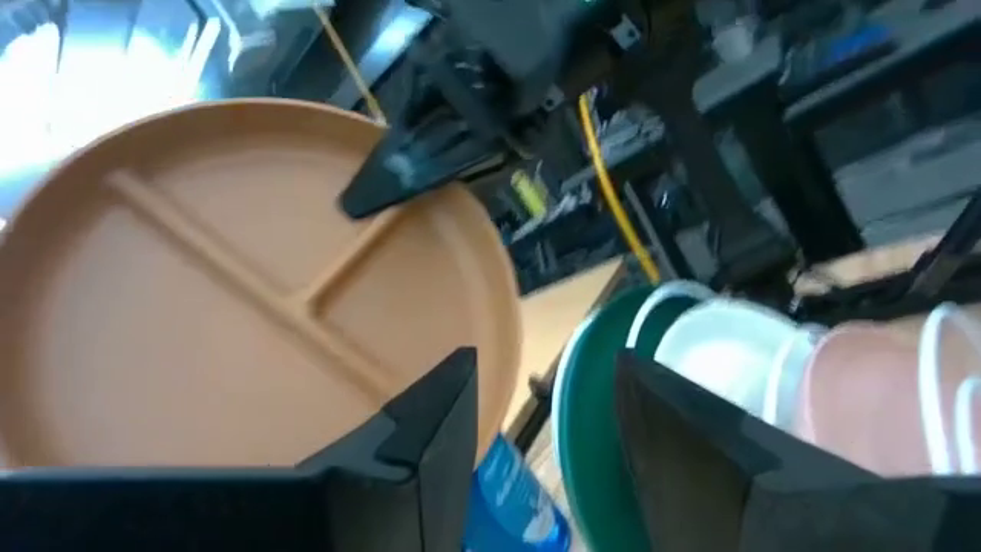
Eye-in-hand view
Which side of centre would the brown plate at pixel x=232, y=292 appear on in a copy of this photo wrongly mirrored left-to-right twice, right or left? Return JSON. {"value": "left"}
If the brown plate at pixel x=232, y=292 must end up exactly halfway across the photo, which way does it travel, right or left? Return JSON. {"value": "right"}
